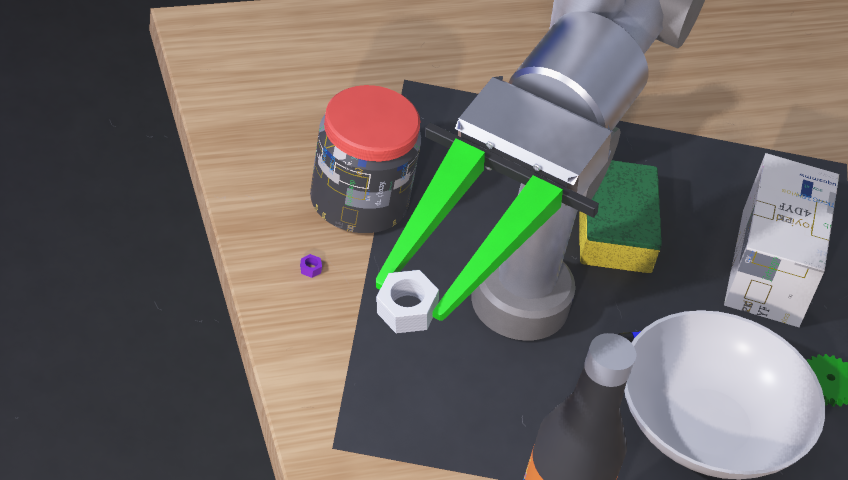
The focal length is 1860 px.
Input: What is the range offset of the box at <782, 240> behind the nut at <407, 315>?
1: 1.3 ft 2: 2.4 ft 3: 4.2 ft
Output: 1
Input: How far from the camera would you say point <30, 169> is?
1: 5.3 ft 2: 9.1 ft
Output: 2
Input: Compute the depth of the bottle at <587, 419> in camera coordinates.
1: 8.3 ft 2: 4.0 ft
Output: 2
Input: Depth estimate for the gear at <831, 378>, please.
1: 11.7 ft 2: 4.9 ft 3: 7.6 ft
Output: 2
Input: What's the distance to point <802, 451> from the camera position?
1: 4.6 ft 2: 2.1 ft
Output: 1
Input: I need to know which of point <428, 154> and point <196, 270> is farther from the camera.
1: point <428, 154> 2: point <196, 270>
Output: 2
